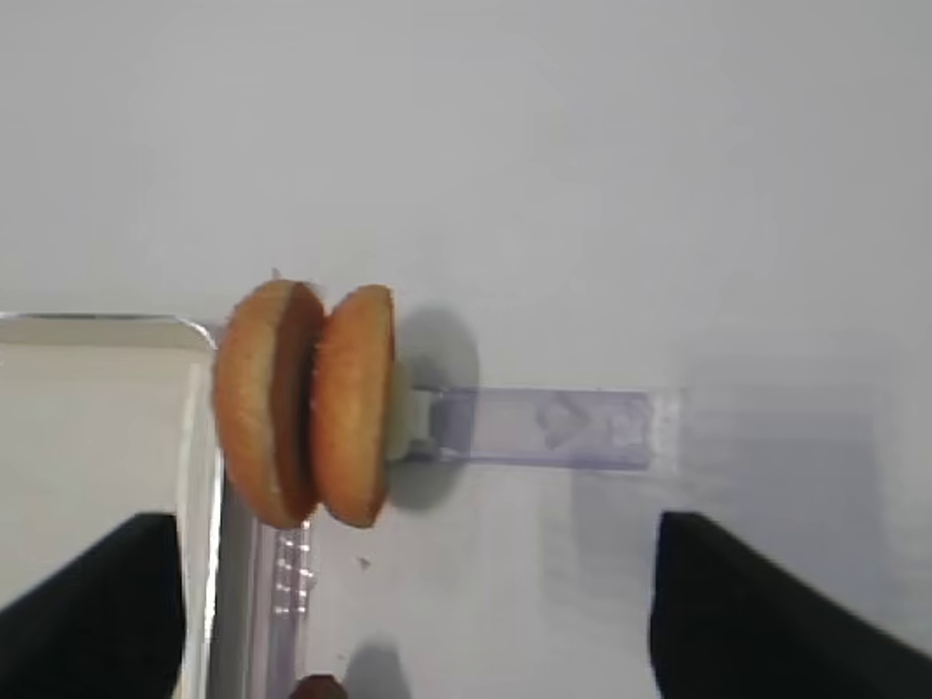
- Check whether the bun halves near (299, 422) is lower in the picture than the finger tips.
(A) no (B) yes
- A
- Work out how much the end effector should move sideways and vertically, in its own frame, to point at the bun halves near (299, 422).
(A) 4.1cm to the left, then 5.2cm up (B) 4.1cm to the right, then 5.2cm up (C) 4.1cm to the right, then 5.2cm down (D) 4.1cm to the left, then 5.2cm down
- D
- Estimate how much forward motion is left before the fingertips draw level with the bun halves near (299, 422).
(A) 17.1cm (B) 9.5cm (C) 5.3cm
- A
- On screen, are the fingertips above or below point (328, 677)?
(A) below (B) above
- B
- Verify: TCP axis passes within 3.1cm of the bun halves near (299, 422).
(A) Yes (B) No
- B
